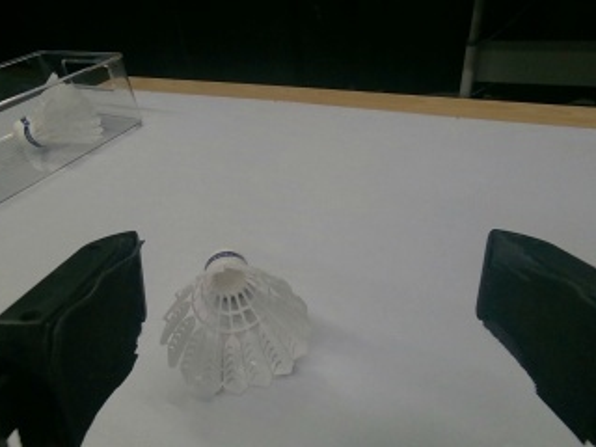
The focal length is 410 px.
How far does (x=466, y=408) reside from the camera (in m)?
0.173

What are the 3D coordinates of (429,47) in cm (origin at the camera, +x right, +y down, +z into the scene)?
(44.0, -59.3, 138.2)

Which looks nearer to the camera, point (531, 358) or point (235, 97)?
point (531, 358)

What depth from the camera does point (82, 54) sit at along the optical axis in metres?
0.448

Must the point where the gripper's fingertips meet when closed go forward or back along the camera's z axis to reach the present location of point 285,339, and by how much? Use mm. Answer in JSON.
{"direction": "forward", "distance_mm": 78}

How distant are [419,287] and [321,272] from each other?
56mm

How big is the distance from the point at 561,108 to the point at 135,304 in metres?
0.487

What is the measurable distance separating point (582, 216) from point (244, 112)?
13.05 inches

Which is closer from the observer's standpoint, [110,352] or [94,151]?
[110,352]

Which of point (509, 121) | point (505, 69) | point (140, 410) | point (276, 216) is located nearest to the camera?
point (140, 410)

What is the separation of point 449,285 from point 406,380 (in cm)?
6.6

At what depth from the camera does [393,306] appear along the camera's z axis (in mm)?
219

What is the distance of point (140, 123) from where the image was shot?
458 mm

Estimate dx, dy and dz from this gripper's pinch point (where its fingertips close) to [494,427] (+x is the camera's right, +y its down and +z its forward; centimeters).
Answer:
(7.6, 7.5, 5.3)

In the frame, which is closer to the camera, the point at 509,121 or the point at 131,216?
the point at 131,216

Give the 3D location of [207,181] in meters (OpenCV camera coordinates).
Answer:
(-0.077, -0.036, 0.341)

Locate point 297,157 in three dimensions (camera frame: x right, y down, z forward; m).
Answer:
(-0.001, -0.059, 0.361)

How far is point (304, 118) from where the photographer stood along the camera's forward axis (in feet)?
1.408

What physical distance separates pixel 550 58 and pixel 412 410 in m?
1.697

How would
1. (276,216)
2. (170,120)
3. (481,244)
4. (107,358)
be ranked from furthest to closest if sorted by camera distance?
(170,120) → (276,216) → (481,244) → (107,358)

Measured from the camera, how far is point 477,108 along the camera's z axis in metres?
0.446

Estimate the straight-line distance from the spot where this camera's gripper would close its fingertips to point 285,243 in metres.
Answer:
0.157

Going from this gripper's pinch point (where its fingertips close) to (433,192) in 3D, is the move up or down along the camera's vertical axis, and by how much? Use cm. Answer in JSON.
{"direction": "up", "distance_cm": 2.9}

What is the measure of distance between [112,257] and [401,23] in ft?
4.708

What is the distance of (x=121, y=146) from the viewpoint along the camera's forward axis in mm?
415

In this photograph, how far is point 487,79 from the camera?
1599 mm

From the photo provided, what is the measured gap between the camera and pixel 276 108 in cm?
45.6
